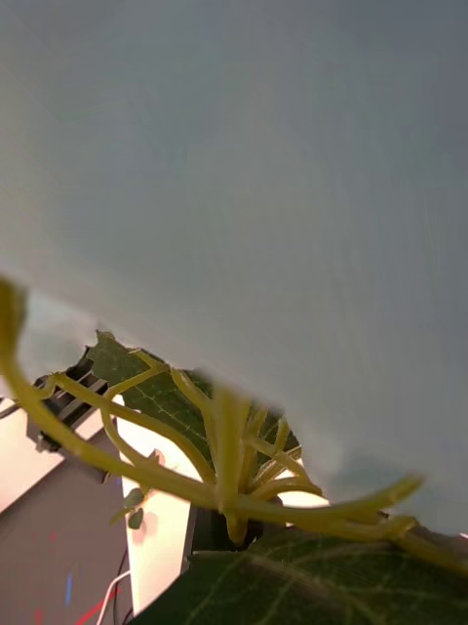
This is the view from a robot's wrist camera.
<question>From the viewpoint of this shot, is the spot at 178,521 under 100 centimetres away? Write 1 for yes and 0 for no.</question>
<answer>1</answer>
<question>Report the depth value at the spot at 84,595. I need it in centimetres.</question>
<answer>158.6 centimetres.</answer>
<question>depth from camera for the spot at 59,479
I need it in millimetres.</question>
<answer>2448 millimetres.</answer>
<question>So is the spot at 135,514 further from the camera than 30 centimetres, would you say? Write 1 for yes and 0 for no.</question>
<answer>1</answer>
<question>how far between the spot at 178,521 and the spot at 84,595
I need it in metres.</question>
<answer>1.495 metres.</answer>
